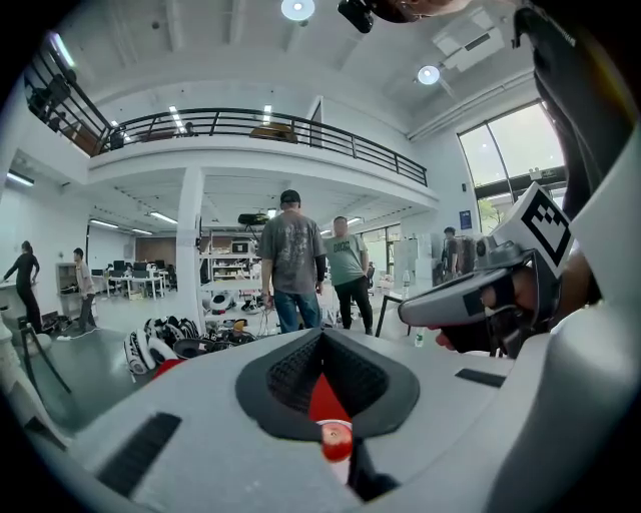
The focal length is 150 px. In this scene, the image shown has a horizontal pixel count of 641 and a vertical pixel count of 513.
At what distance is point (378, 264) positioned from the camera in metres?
6.011

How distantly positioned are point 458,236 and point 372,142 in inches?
119.57

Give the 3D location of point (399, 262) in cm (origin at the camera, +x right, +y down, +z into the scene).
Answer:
(246.1, 24.3, 441.1)

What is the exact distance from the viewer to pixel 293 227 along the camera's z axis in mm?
1260

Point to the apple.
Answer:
(336, 439)

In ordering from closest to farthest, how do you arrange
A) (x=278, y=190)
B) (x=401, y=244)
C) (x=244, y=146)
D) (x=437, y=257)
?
1. (x=244, y=146)
2. (x=278, y=190)
3. (x=437, y=257)
4. (x=401, y=244)

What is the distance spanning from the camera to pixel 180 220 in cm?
147.3

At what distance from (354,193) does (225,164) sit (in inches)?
105.08

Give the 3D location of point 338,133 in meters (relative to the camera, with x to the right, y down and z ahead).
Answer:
(0.364, -2.489, 2.625)

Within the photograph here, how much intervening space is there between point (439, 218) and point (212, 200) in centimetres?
590.0

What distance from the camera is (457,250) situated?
9.065 ft

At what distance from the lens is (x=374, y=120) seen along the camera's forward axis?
3.168 metres

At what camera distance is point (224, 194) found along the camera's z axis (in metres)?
2.972

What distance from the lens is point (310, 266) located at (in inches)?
51.40

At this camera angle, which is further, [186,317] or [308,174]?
[308,174]

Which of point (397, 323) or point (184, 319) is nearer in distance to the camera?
point (184, 319)

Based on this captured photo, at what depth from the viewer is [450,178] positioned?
305.4 cm

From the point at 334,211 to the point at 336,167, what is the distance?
7.767 feet
